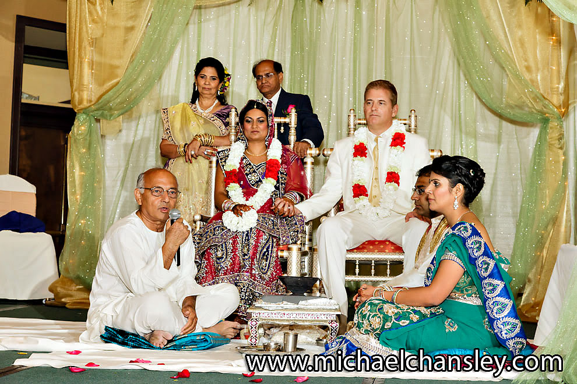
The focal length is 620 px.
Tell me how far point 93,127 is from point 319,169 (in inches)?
82.5

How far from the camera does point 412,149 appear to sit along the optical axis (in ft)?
15.6

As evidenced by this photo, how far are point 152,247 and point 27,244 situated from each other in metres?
2.80

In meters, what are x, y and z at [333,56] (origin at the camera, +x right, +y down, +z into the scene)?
(0.43, -1.30, 5.94)

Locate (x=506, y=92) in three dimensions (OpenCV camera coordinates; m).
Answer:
(1.81, -0.83, 5.18)

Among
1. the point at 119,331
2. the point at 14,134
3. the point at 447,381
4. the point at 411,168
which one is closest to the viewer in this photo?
the point at 447,381

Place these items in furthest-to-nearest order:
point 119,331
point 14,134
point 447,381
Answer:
1. point 14,134
2. point 119,331
3. point 447,381

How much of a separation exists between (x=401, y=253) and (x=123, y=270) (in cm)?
186

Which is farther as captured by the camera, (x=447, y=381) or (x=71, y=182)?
(x=71, y=182)

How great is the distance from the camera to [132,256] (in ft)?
11.5

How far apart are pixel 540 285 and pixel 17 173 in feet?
22.3

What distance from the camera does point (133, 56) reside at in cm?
559

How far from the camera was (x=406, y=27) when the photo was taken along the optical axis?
5867mm

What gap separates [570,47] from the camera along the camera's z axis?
5.07m

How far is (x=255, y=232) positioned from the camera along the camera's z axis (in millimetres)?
4406

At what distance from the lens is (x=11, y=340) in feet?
11.0

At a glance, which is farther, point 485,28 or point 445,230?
point 485,28

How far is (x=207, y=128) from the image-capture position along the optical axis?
5352mm

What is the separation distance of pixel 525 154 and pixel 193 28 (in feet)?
10.9

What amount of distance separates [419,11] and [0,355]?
180 inches

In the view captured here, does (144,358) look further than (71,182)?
No

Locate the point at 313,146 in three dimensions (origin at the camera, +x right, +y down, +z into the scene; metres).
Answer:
(0.20, -0.37, 5.01)

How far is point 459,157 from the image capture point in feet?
10.2
